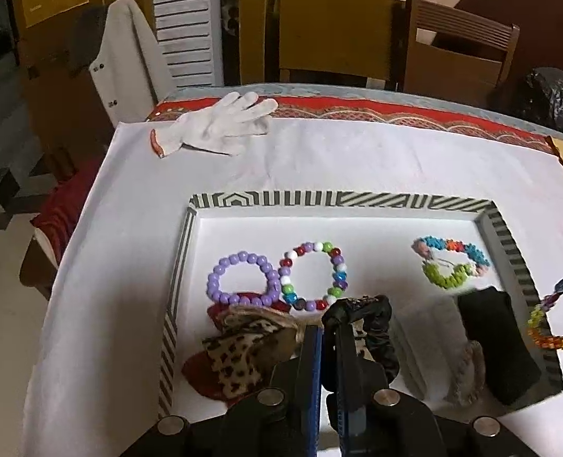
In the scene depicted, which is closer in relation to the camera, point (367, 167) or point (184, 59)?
point (367, 167)

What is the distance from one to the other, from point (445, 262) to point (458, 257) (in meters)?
0.020

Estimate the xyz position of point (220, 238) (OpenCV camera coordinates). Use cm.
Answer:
(-6.2, 1.0, 31.9)

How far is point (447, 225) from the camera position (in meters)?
0.328

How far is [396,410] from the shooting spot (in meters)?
0.067

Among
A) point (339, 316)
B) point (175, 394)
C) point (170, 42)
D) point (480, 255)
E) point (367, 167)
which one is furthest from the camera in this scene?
point (170, 42)

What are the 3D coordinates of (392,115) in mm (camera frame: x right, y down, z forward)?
(176, -189, 484)

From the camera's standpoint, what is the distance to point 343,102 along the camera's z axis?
0.505 meters

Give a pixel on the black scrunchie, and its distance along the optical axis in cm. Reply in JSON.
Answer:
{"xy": [371, 325], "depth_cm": 12.7}

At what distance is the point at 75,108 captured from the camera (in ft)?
2.621

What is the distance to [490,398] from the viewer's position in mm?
204

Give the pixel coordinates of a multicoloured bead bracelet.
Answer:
[312,275]

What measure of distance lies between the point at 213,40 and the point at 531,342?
43.62 inches

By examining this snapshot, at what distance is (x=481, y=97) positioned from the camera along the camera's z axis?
82.7 centimetres

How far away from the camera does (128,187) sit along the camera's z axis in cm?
37.6

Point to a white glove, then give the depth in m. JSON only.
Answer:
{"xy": [220, 124], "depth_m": 0.443}

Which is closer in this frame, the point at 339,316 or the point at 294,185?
the point at 339,316

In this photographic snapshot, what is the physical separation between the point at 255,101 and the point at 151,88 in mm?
526

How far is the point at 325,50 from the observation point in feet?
2.782

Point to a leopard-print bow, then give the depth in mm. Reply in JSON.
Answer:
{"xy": [246, 353], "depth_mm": 220}

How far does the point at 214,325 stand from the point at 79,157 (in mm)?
977

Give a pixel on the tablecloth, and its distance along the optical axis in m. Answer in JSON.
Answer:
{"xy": [121, 241], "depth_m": 0.322}

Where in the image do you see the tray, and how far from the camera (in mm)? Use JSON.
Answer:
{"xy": [340, 200], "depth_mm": 317}
